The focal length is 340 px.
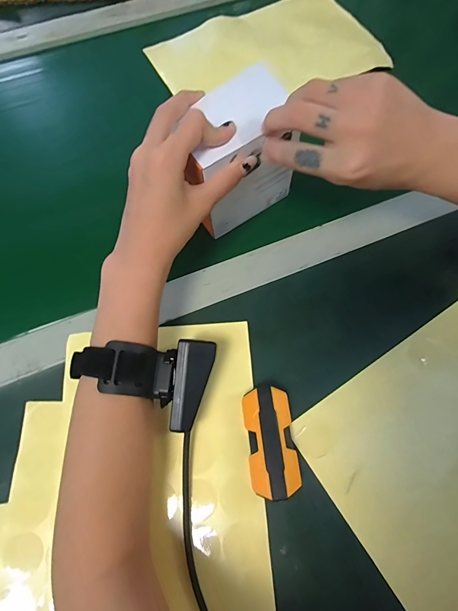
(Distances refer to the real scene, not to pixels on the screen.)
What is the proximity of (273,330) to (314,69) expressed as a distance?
14.06 inches

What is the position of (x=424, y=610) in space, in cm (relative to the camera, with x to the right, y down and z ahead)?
(13.8, 21.5, 23.6)

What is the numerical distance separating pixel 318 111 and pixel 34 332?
0.299m

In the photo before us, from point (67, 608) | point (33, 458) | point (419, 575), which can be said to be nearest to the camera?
point (67, 608)

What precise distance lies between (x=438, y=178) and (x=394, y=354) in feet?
0.490

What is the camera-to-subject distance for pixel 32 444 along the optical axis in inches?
11.03

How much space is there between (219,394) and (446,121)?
265 millimetres

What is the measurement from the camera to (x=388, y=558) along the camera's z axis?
0.249 meters

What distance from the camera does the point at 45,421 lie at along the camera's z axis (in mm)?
285

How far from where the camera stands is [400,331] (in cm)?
30.9

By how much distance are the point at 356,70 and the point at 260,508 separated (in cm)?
51.4

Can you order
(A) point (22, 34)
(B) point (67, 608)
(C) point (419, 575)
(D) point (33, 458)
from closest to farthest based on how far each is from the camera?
(B) point (67, 608)
(C) point (419, 575)
(D) point (33, 458)
(A) point (22, 34)

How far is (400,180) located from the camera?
0.793 feet

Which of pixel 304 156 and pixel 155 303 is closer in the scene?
pixel 304 156

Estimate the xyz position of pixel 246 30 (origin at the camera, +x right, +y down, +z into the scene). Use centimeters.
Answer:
(2.5, -37.9, 46.3)

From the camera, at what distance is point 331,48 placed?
445 mm

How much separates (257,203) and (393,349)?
19.4cm

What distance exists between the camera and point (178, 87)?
425 millimetres

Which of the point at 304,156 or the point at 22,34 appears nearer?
the point at 304,156

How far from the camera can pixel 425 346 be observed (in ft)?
0.997

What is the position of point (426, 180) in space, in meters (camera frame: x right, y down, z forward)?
(0.142, -0.090, 0.242)

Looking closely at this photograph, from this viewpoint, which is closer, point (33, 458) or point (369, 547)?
point (369, 547)

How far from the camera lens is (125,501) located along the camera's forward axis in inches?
8.31
